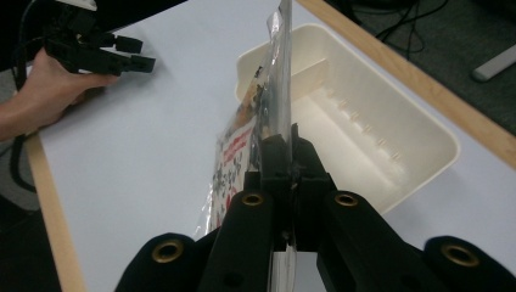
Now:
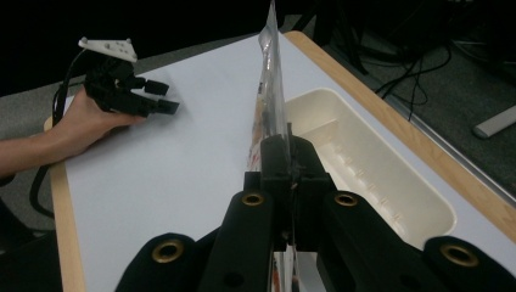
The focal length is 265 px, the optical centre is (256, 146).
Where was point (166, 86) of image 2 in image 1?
[139, 43]
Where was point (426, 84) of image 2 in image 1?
[423, 30]
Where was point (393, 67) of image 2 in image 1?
[388, 14]
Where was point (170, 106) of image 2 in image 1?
[146, 63]
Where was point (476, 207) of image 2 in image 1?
[478, 141]
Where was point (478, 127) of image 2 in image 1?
[477, 70]
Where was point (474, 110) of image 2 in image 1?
[472, 53]
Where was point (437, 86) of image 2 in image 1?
[434, 31]
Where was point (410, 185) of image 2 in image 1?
[409, 120]
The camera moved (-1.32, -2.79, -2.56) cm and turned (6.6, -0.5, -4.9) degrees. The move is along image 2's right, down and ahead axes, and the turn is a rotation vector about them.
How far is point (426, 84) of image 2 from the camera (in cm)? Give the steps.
Match in image 1: (423, 30)
Lens distortion: small
With the camera's turn undone = (423, 30) rotated by (-6.6, 0.5, 4.9) degrees = (427, 78)
Parallax in y = 78 - 84 = -6 px, too small to triangulate
Depth ~ 140.5 cm
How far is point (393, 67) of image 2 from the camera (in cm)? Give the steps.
Match in image 1: (388, 14)
Lens distortion: small
With the camera's turn undone = (388, 14) rotated by (-6.6, 0.5, 4.9) degrees = (394, 61)
Parallax in y = 61 - 67 = -6 px, too small to triangulate
Depth ~ 149.5 cm
